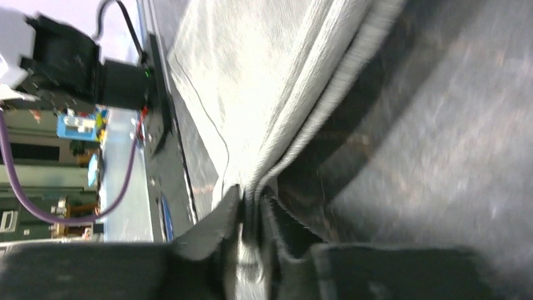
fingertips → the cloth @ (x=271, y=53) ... 8.3 centimeters
